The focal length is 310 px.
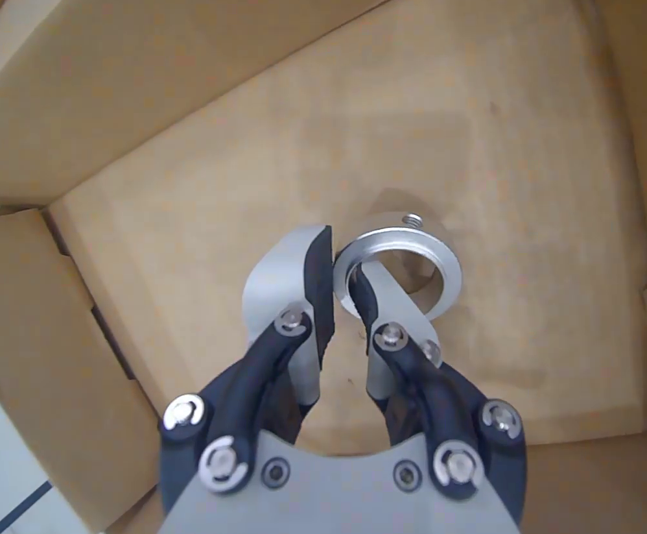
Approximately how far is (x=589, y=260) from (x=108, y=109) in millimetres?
201

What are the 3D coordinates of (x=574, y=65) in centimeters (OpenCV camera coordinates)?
(8.3, -6.7, 9.1)

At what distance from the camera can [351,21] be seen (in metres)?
0.110

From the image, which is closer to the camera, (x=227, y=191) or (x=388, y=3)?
(x=388, y=3)

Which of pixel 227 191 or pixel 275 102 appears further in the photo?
pixel 227 191

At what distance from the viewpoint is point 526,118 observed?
3.99 inches

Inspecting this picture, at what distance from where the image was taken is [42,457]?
0.579 feet

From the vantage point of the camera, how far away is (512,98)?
101 millimetres

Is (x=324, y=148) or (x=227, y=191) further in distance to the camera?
(x=227, y=191)

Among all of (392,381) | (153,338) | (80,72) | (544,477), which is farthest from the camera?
(153,338)

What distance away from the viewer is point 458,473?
5.7cm

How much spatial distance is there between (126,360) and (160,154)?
0.149 metres

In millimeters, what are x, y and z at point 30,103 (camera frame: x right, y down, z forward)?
(-110, -61, 112)

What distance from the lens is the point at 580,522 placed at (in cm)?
10.7

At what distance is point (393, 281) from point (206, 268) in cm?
10.8

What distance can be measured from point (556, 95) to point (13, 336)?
288mm

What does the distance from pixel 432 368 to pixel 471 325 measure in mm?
64

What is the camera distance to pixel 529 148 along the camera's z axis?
10.4 cm

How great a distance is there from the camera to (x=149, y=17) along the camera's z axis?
90mm

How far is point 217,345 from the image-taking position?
189 mm

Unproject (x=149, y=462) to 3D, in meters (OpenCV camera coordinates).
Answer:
(-0.122, 0.137, 0.219)

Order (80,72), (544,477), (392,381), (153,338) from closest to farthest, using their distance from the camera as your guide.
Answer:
(392,381) < (80,72) < (544,477) < (153,338)

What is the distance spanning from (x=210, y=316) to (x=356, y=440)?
11.1cm
